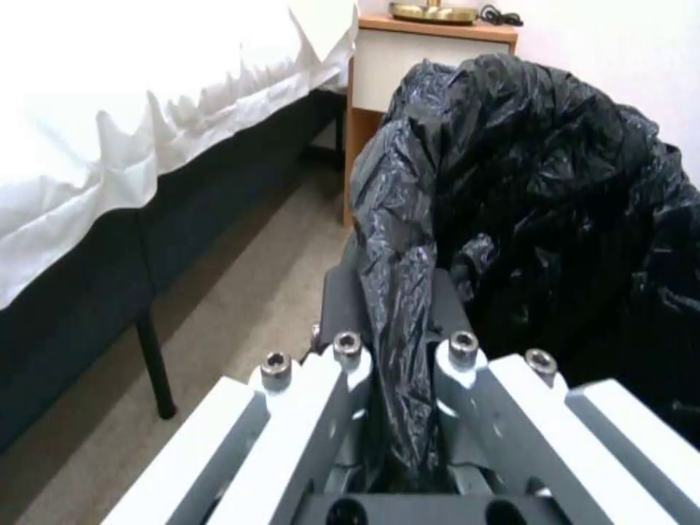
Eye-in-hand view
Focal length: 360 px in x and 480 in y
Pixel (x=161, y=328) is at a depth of 76 cm.
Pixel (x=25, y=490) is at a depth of 52 cm.
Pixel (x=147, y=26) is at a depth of 37 cm.
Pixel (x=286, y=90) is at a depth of 69 cm.
